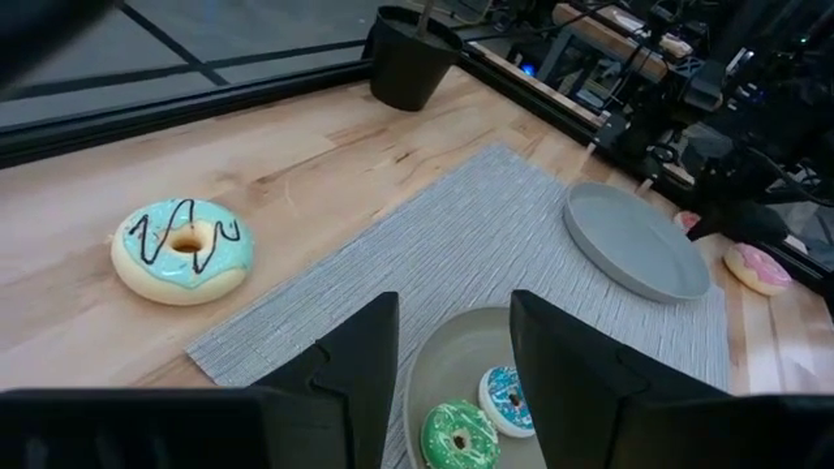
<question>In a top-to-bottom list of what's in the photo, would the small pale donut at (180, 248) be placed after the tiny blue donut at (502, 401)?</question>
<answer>No.</answer>
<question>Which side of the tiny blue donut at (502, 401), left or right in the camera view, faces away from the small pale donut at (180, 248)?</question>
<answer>Right.</answer>
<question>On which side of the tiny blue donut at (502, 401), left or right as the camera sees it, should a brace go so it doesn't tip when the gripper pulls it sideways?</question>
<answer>Left.</answer>
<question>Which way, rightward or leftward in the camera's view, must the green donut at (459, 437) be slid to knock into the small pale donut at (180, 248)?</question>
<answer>Leftward.</answer>
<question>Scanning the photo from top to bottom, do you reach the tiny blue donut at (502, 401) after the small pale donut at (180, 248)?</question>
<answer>Yes.</answer>
